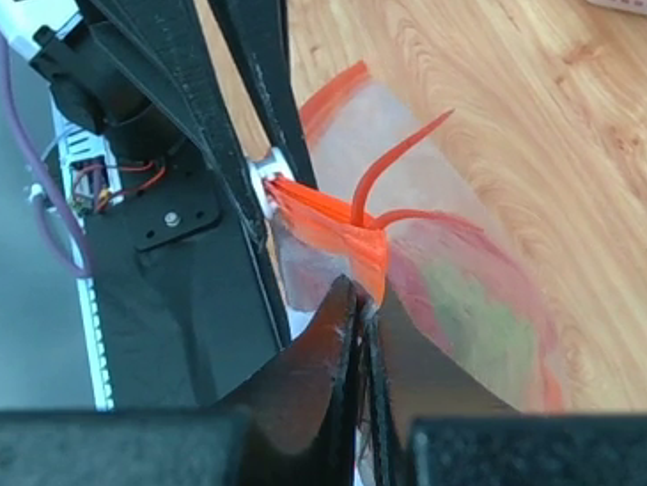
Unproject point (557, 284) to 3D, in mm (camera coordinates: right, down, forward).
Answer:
(156, 28, 451)

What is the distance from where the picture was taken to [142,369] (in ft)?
1.594

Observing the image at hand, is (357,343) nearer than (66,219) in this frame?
Yes

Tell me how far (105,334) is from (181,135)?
16.2 cm

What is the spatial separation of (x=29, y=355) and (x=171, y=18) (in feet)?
1.425

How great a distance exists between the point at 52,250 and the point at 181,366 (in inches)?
6.08

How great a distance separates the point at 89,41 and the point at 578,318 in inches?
14.18

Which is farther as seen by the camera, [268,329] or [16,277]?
[16,277]

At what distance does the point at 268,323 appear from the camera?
0.482 metres

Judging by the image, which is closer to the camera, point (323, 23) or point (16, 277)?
point (16, 277)

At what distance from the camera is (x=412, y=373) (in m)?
0.091

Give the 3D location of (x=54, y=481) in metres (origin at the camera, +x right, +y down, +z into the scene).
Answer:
(-0.012, 0.011, 0.033)

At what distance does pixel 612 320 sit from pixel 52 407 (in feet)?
1.253

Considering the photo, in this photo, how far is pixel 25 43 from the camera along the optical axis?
0.432 meters

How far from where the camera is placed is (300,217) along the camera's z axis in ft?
0.484

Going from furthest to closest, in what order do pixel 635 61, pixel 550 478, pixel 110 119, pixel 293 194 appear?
pixel 635 61 > pixel 110 119 > pixel 293 194 > pixel 550 478

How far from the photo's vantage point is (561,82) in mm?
518

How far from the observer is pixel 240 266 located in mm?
506

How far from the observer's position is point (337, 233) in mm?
134

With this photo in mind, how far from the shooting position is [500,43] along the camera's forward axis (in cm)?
54.8

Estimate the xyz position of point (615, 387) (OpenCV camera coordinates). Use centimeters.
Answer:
(18.0, 8.9, 41.5)

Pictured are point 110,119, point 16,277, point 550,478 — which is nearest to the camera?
point 550,478

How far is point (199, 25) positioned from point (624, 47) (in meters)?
0.474
